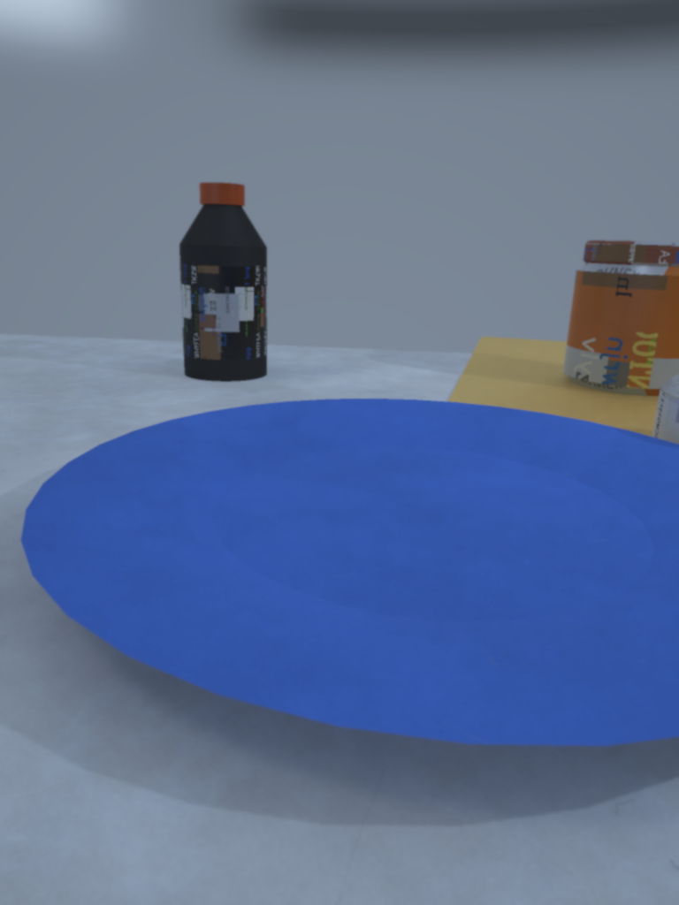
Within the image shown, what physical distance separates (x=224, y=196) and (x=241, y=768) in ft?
1.27

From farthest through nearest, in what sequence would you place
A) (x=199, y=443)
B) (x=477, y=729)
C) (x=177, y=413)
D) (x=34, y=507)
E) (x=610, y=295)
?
(x=610, y=295) > (x=177, y=413) > (x=199, y=443) > (x=34, y=507) > (x=477, y=729)

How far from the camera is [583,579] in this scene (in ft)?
0.61

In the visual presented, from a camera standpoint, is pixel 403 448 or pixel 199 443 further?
pixel 403 448

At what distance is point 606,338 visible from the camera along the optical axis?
443mm

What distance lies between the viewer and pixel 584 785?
12.1 cm

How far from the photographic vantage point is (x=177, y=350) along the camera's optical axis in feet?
1.89

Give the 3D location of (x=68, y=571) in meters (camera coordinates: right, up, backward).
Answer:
(-0.066, -0.029, -0.161)

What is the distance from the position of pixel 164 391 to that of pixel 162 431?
0.15m

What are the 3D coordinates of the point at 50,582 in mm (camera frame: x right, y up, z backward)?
(-67, -30, -154)

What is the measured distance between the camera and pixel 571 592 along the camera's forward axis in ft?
0.58

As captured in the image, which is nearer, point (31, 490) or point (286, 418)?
point (31, 490)

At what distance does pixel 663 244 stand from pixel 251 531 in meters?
0.35

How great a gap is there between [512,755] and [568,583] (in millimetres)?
67

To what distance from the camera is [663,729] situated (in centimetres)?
11.3

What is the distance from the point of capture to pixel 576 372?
0.47 meters

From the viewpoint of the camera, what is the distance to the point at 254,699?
0.384 ft
